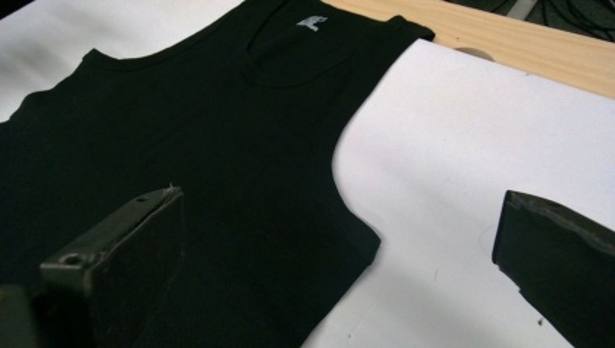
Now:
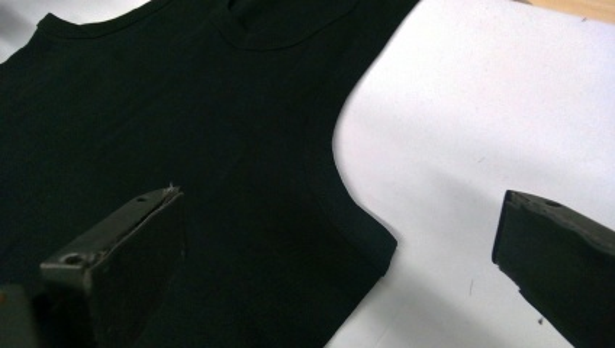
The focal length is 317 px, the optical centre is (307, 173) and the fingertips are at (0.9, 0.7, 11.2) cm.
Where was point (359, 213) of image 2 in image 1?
[352, 218]
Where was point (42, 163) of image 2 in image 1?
[93, 173]
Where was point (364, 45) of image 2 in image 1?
[358, 86]
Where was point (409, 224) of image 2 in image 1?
[392, 227]
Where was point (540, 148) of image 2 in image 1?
[492, 172]
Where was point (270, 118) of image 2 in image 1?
[282, 142]
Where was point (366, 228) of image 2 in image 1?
[357, 229]
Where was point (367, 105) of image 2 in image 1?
[360, 134]
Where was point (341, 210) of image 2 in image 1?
[338, 216]
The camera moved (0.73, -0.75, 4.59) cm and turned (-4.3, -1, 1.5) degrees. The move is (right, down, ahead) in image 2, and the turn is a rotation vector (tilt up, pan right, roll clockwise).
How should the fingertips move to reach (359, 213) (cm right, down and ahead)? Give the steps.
Match in image 1: (352, 218)
Lens distortion: small
Corrected for the turn = (352, 218) rotated by (4.3, 1, -1.5) degrees = (358, 193)
Disparity in y = 193 − 213 = -20 px
Pixels from centre = 193 − 173 = 20 px
Depth = (focal length × move down − pixels from centre × move ahead) / disparity = (317 × (-0.75) − 20 × 4.59) / (-20) = (-237.75 − 91.8) / (-20) = -329.55 / (-20) = 16.5 cm
Right of the camera = (x − centre x) × depth / focal length = (359 − 307) × 16.5 / 317 = 2.7 cm
Down from the camera = (y − centre y) × depth / focal length = (213 − 173) × 16.5 / 317 = 2.1 cm
From the fingertips = (right, down, depth) − fingertips = (2.7, 2.1, 16.5) − (0.9, 0.7, 11.2) = (1.8, 1.4, 5.3) cm
Between the fingers? no
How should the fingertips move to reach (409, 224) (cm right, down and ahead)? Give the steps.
Match in image 1: (392, 227)
Lens distortion: small
Corrected for the turn = (392, 227) rotated by (4.3, 1, -1.5) degrees = (398, 201)
Disparity in y = 201 − 224 = -23 px
Pixels from centre = 201 − 173 = 28 px
Depth = (focal length × move down − pixels from centre × move ahead) / disparity = (317 × (-0.75) − 28 × 4.59) / (-23) = (-237.75 − 128.52) / (-23) = -366.27 / (-23) = 15.9 cm
Right of the camera = (x − centre x) × depth / focal length = (409 − 307) × 15.9 / 317 = 5.1 cm
Down from the camera = (y − centre y) × depth / focal length = (224 − 173) × 15.9 / 317 = 2.6 cm
From the fingertips = (right, down, depth) − fingertips = (5.1, 2.6, 15.9) − (0.9, 0.7, 11.2) = (4.2, 1.9, 4.7) cm
Between the fingers? no
